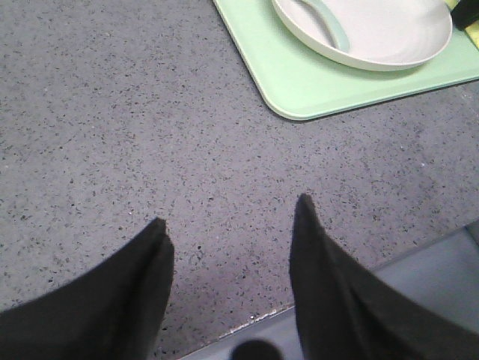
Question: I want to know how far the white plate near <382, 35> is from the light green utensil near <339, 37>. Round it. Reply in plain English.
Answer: Estimated: 6 centimeters.

